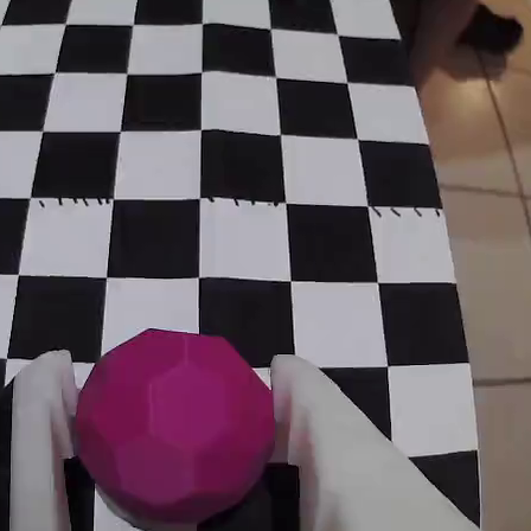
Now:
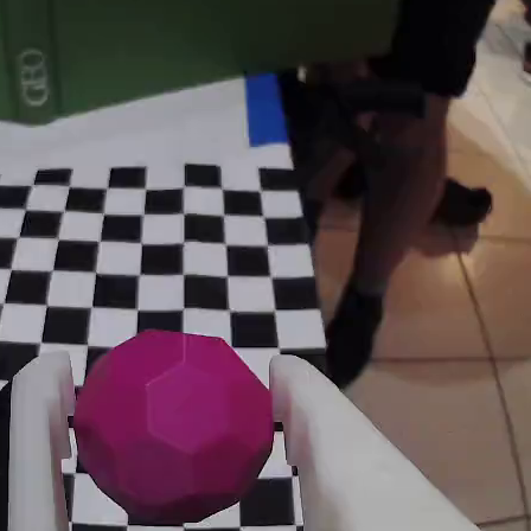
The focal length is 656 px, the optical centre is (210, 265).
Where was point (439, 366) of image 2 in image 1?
[467, 196]
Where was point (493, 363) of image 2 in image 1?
[524, 203]
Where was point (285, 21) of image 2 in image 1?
out of view
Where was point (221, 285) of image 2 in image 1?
[260, 41]
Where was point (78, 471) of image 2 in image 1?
[12, 354]
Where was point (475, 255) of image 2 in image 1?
[505, 86]
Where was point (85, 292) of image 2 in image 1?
[46, 52]
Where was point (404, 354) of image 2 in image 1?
hidden
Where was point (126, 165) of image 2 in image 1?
out of view
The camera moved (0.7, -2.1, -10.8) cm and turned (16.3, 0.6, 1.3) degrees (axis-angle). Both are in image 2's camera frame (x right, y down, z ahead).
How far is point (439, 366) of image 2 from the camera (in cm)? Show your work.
Match in image 1: (467, 196)
Lens distortion: too large to triangulate
Estimated depth ≈ 121.0 cm
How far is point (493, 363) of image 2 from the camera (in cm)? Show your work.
Match in image 1: (524, 203)
Lens distortion: too large to triangulate
Estimated depth ≈ 122.4 cm
